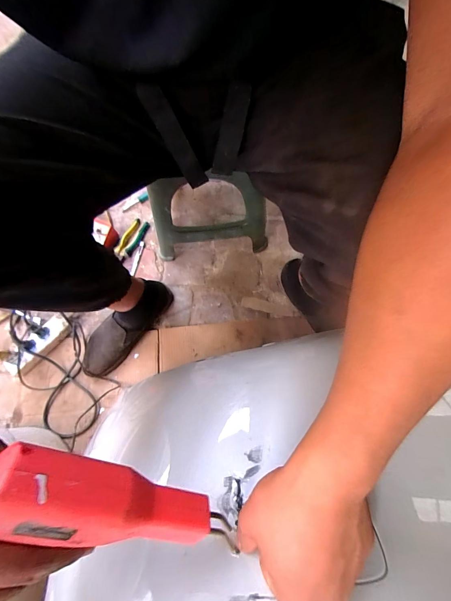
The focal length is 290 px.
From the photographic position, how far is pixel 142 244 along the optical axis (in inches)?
33.04

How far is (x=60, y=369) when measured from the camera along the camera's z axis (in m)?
0.71

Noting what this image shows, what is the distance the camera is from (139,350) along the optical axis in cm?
72.6

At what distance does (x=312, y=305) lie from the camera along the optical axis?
2.151 feet

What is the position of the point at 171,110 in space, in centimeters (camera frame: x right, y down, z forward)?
(-6.7, -23.4, 35.3)

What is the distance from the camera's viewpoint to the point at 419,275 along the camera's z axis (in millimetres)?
159

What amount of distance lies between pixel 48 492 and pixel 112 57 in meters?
0.32

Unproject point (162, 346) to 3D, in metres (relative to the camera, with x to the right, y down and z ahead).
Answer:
(-0.159, 0.115, 0.722)

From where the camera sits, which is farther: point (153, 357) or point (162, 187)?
point (153, 357)

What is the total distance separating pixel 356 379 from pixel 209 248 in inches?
27.20

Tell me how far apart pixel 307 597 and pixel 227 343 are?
53.7cm

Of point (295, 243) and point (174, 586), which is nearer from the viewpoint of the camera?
point (174, 586)

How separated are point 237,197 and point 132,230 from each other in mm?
331

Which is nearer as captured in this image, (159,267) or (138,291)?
(138,291)

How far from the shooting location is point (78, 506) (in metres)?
0.18

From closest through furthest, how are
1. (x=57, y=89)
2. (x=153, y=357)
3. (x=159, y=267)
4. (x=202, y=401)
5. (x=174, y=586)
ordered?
1. (x=174, y=586)
2. (x=57, y=89)
3. (x=202, y=401)
4. (x=153, y=357)
5. (x=159, y=267)

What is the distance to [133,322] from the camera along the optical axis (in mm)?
682

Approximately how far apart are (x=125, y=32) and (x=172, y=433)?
47.1 cm

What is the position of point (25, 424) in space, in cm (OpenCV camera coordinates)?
(-46.5, 28.8, 66.6)

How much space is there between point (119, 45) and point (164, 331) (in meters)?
0.58

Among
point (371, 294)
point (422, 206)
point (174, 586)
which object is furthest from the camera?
point (174, 586)

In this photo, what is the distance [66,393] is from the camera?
69.5cm

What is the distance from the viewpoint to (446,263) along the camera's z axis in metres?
0.15
